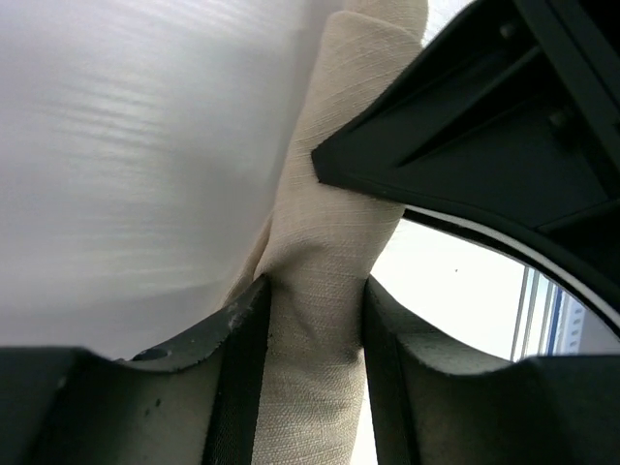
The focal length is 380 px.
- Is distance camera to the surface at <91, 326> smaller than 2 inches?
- no
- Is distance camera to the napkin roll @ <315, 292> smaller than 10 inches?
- yes
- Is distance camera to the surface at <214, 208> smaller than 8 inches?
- yes
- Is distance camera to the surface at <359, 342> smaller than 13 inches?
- yes
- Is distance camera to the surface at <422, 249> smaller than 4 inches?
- no
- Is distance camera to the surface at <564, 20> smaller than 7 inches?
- yes
